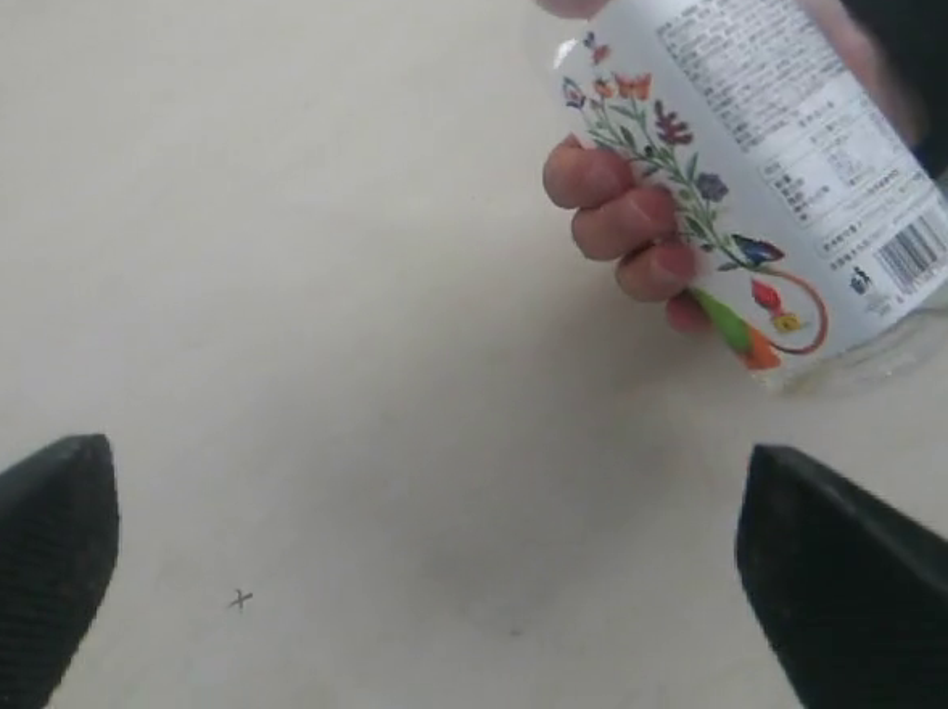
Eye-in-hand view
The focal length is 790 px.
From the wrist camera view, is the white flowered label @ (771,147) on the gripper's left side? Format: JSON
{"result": false}
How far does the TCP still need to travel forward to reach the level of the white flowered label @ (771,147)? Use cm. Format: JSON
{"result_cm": 9.4}
